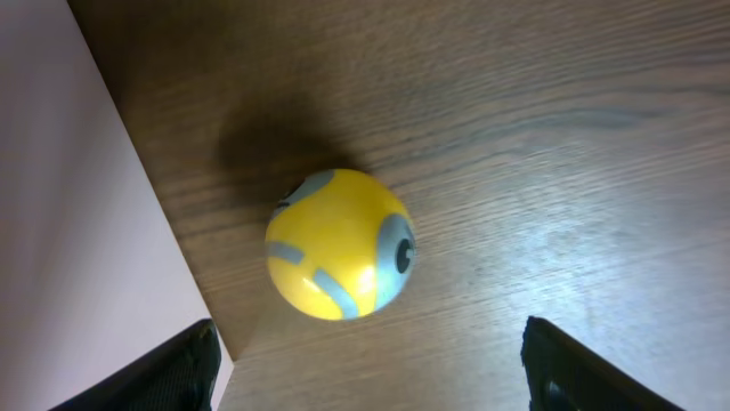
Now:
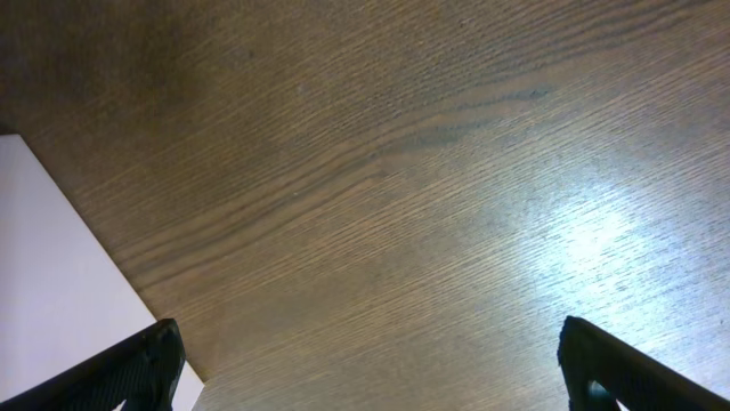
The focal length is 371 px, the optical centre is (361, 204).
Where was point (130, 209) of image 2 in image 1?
[193, 130]
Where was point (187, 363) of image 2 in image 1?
[217, 337]
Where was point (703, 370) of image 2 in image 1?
out of view
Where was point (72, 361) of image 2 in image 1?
[106, 325]
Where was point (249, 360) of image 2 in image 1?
[295, 344]
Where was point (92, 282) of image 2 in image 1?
[131, 218]
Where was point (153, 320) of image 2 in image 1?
[189, 278]
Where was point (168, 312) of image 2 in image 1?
[208, 271]
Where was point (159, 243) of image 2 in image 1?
[220, 183]
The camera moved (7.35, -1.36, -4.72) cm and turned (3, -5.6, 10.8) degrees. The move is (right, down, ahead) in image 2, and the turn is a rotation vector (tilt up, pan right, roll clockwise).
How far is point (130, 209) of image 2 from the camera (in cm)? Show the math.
Same point in image 1: (193, 130)
Lens distortion: small
With the camera's turn undone = (193, 130) rotated by (-3, 5.6, -10.8) degrees = (227, 180)
Disparity in x = 227 - 130 = 97 px
Pixels from centre = 227 - 361 = -134 px
Depth = (focal length × move right - pixels from centre × move ahead) / disparity = (371 × 7.35 - (-134) × (-4.72)) / 97 = (2726.85 - 632.48) / 97 = 2094.37 / 97 = 21.6 cm
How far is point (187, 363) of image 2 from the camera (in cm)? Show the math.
Same point in image 1: (217, 337)
Lens distortion: small
With the camera's turn undone = (217, 337) rotated by (-3, 5.6, -10.8) degrees = (283, 376)
Disparity in x = 283 - 187 = 96 px
Pixels from centre = 283 - 361 = -78 px
Depth = (focal length × move right - pixels from centre × move ahead) / disparity = (371 × 7.35 - (-78) × (-4.72)) / 96 = (2726.85 - 368.16) / 96 = 2358.69 / 96 = 24.6 cm
